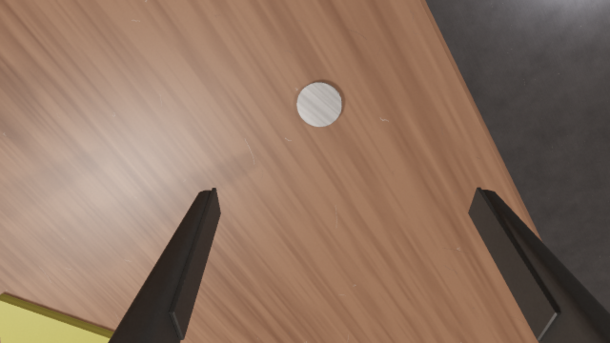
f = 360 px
Operator: How long would a straight line from the spot at 266,166 to the coin at 319,104 be (cm)? Answer in JSON.
Robot: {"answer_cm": 4.5}
Operator: How long would a straight line from the spot at 133,284 to the spot at 468,158 be (cm)? Answer in JSON.
Robot: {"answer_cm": 22.3}
Operator: How long would a straight line from the spot at 136,101 to the spot at 309,118 be (cm)? Answer in JSON.
Robot: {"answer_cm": 9.0}
Operator: How long would a straight line from the spot at 138,72 to the spot at 320,59 be (cm)? Answer in JSON.
Robot: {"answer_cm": 9.1}
Operator: depth check: the spot at 133,284 beyond the spot at 136,101? Answer in JSON.
Robot: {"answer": true}
Operator: i need the depth for the coin at 319,104
Use cm. Answer in JSON.
Robot: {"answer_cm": 16.9}
Operator: How much distance separates the camera from the spot at 309,118 (cm)? Answer in JSON.
Robot: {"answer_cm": 17.3}
